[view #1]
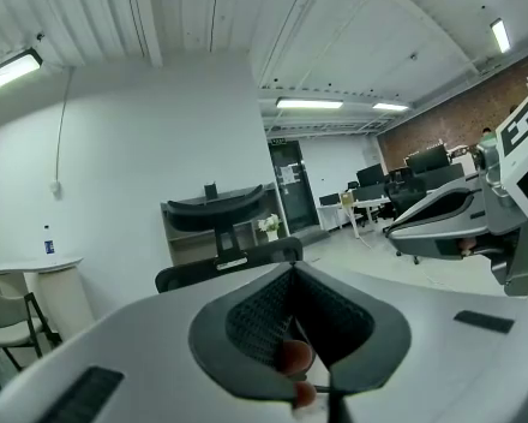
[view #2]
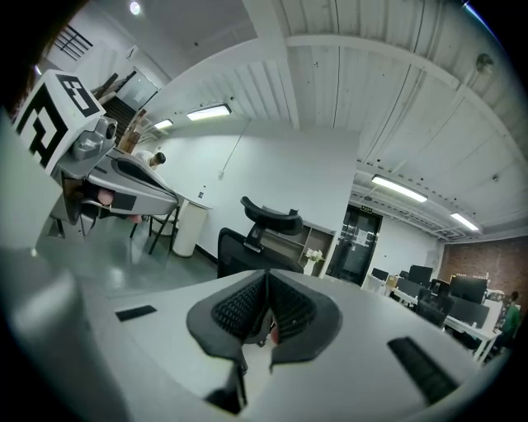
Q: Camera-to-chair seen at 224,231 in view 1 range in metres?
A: approximately 0.54 m
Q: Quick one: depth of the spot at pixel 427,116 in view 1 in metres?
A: approximately 3.27 m
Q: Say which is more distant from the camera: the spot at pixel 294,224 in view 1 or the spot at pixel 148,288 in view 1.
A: the spot at pixel 294,224 in view 1
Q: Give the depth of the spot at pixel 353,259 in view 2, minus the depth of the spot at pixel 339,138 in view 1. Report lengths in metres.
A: -1.38 m
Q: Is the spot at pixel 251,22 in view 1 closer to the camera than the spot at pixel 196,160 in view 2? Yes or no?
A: yes
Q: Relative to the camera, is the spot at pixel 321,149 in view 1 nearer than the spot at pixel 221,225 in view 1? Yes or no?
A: no
